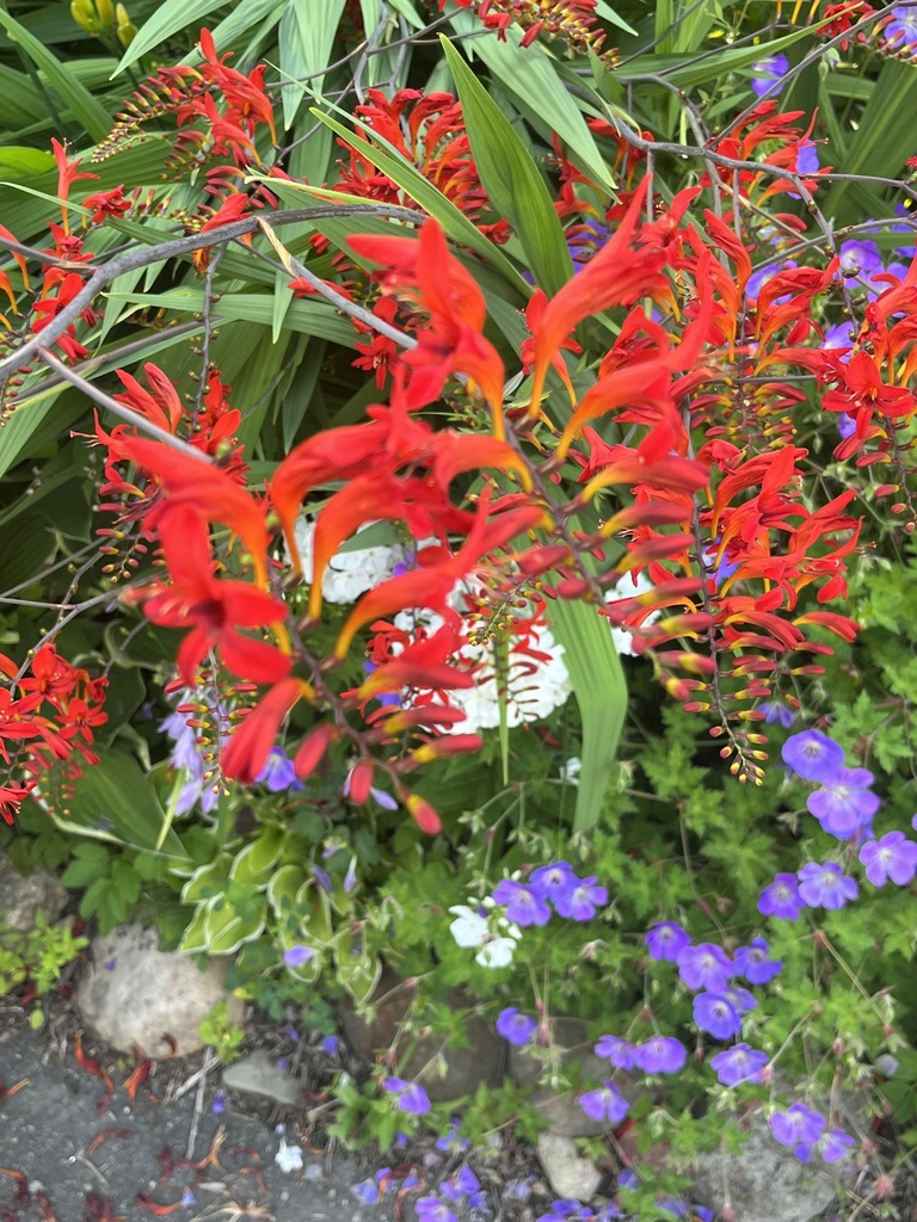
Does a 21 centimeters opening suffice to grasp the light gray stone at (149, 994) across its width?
yes
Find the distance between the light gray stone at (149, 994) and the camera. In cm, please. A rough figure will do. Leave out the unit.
103
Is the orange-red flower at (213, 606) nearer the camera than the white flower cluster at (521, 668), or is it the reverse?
orange-red flower
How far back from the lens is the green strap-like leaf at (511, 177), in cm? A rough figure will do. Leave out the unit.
54
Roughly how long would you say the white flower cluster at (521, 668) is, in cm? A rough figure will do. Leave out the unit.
19
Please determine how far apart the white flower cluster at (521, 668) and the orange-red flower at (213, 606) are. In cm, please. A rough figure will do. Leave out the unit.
43
